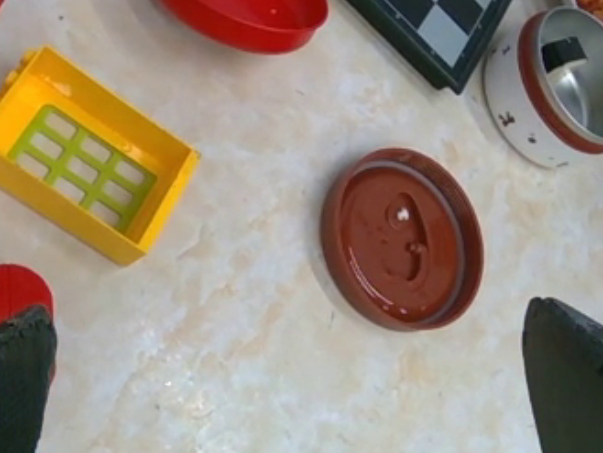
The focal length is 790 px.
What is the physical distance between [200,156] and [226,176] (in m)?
0.019

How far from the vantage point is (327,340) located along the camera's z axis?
0.464 metres

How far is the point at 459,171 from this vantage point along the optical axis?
1.845 ft

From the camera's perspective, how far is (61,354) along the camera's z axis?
382 mm

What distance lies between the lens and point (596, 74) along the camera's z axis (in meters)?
0.621

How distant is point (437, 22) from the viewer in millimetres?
562

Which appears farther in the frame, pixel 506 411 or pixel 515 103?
pixel 515 103

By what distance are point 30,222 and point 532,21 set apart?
0.377 metres

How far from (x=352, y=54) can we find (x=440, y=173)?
0.101 meters

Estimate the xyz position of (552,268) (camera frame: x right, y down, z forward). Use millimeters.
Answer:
(185, 31, 586)

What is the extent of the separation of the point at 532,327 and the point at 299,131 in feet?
1.192

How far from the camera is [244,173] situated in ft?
1.529

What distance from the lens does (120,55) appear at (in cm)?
44.4

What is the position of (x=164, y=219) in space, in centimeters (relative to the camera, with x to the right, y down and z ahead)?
(-6.8, -0.4, 39.4)

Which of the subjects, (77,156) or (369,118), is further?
(369,118)

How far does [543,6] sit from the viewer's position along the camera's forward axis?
2.180 ft

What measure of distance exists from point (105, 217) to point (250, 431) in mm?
137

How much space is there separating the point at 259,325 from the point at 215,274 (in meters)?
0.038

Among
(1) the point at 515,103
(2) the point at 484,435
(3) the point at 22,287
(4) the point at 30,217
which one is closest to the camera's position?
(3) the point at 22,287

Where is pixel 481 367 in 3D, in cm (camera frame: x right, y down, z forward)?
(11.7, 9.2, 52.1)

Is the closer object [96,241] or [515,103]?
[96,241]

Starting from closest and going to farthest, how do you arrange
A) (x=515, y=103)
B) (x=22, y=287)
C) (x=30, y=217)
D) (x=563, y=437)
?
(x=563, y=437) < (x=22, y=287) < (x=30, y=217) < (x=515, y=103)

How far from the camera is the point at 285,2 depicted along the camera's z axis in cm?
49.7
